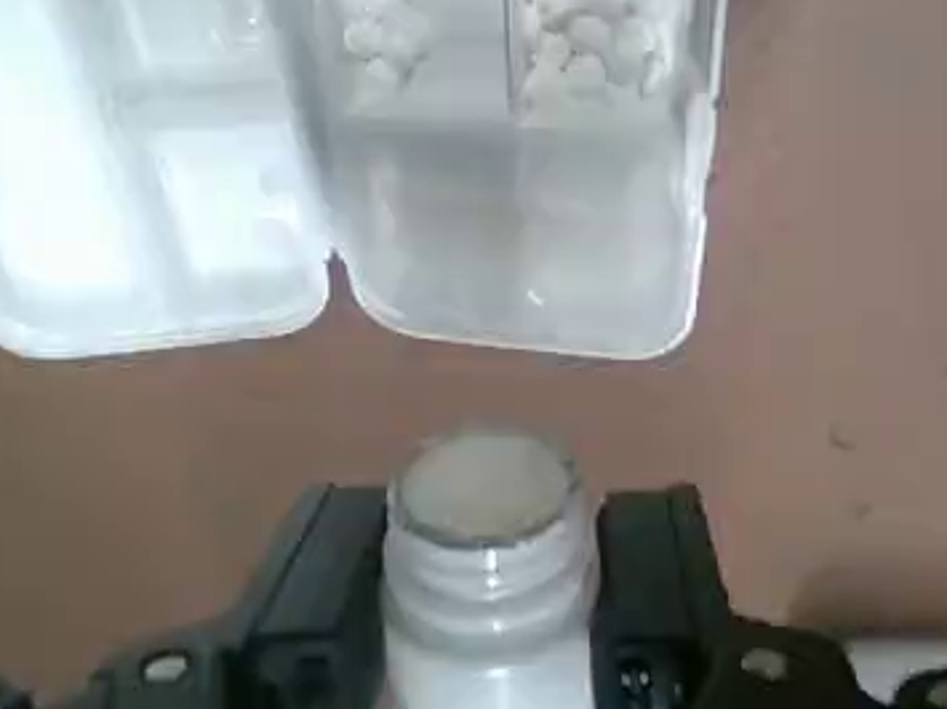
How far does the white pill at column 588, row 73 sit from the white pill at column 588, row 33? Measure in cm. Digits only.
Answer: 0.8
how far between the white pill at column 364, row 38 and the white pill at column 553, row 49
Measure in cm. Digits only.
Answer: 3.5
